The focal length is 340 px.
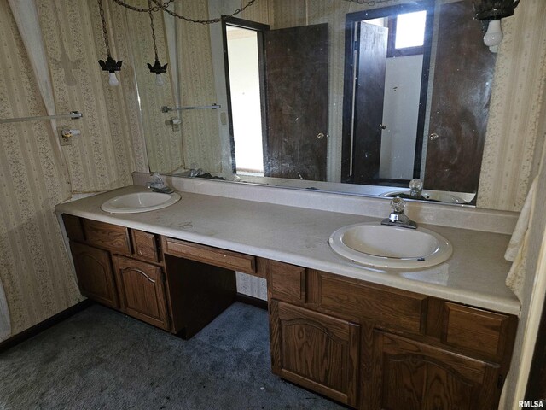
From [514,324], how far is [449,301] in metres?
0.17

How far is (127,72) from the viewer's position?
2.26 meters

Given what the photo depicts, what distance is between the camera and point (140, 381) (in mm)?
1691

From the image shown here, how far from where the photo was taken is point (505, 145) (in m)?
1.30

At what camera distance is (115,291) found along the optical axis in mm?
2020

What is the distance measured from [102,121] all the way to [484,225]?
2.23m

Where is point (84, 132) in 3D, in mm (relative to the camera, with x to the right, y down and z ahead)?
(-1178, -451, 2127)

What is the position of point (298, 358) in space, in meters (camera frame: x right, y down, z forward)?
(0.11, 0.65, 1.45)

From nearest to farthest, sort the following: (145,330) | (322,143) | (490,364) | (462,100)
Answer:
(490,364) < (462,100) < (322,143) < (145,330)

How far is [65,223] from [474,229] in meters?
2.22

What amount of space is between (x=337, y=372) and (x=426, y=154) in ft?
3.24

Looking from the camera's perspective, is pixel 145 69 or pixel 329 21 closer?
pixel 329 21

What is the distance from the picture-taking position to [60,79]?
1.97 m

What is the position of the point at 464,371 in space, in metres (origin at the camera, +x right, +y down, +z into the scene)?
(0.60, 0.52, 1.07)

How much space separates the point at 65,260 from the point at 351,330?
6.03 feet

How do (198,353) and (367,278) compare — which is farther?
(198,353)

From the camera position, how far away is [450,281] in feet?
3.42

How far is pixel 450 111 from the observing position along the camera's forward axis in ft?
4.55

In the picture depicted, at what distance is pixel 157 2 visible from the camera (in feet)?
6.84

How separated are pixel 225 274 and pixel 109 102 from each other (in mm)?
1374

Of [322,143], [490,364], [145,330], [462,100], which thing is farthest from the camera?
[145,330]

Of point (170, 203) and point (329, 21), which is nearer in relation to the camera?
point (329, 21)

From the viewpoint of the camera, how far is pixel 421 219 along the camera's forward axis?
1.51 metres
